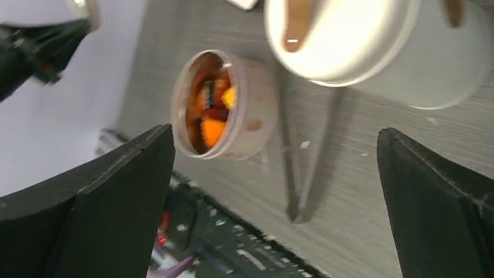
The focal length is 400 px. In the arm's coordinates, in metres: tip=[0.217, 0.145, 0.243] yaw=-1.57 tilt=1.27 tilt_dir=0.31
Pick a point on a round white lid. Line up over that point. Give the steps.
Round white lid: pixel (365, 8)
Spot straight below the gripper: (489, 165)
Error right in the image ≈ -0.007 m
Error up in the image ≈ 0.081 m
Image right, in the arm's axes = (cos(yaw), sin(yaw)) = (cos(-1.57), sin(-1.57)) = (0.001, -1.000)
Image up, in the arm's axes = (-sin(yaw), cos(yaw)) = (1.000, 0.001)
Move = error right × image right + error up × image up = -0.007 × (0.001, -1.000) + 0.081 × (1.000, 0.001) = (0.081, 0.007) m
Target = tip + move = (0.217, 0.145) + (0.081, 0.007) = (0.298, 0.152) m
Length of the move = √(0.081² + 0.007²) = 0.081 m
Lined up before the move (within 0.02 m)? 0.081 ≥ 0.02, so no
